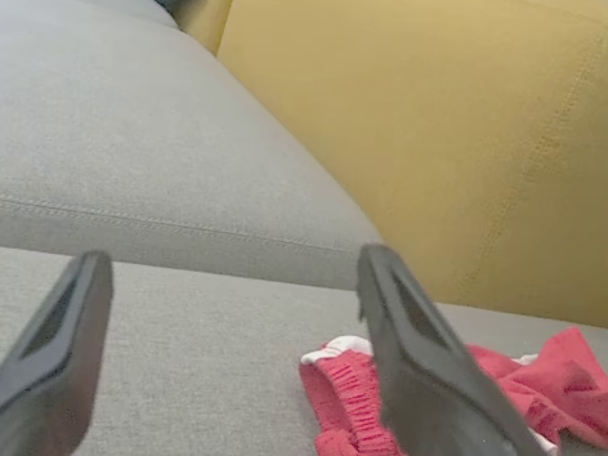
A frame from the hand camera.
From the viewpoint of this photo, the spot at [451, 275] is 30.5 inches away.
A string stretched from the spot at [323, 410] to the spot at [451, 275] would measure 18.3 inches.
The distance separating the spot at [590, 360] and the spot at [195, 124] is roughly 21.3 inches.
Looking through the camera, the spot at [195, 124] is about 32.3 inches away.
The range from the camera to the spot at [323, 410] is 13.4 inches.
